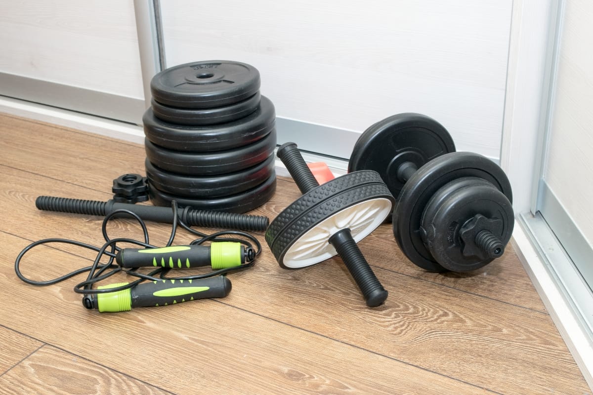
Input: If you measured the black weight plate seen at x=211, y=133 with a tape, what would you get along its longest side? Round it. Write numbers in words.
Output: Twenty-one centimetres
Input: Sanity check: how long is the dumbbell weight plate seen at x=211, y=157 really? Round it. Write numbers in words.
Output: Twenty-one centimetres
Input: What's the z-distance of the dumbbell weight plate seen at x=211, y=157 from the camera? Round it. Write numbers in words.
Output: One hundred fifty-eight centimetres
